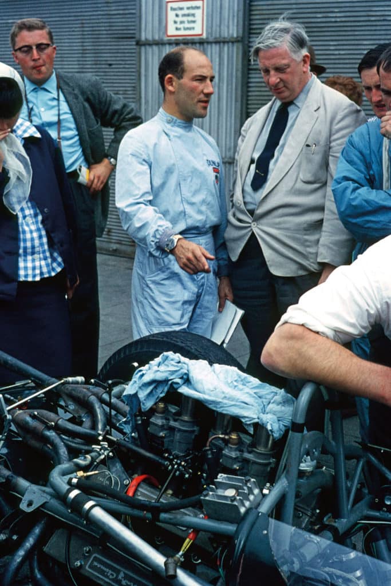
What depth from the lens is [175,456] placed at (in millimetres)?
2416

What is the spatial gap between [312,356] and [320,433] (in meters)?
0.24

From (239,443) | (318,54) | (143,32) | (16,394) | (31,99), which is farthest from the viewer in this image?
(143,32)

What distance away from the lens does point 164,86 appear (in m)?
4.01

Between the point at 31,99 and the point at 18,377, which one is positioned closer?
the point at 18,377

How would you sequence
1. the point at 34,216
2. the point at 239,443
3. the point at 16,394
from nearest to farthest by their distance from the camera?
1. the point at 239,443
2. the point at 16,394
3. the point at 34,216

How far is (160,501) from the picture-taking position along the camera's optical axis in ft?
7.63

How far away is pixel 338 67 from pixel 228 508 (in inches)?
217

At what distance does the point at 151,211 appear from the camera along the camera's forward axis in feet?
12.4

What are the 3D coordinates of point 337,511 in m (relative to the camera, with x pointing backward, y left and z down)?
(-2.29, -0.42, 0.65)

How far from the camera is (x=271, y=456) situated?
2.27m

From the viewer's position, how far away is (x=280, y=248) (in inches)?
150

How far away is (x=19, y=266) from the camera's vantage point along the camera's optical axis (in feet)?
11.4

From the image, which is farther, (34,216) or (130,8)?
(130,8)

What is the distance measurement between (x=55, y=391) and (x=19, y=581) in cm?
77

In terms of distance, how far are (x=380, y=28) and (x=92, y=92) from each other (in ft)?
9.54

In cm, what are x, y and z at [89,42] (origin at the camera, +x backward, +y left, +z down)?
(-854, 118, -279)

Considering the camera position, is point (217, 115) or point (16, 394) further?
point (217, 115)

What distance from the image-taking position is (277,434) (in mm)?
2248

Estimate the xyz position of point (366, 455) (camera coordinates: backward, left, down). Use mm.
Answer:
(-2432, -544, 517)

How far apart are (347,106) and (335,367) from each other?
6.87 feet

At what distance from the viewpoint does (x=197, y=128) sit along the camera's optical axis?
13.7 feet

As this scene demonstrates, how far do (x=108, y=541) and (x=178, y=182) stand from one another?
215cm
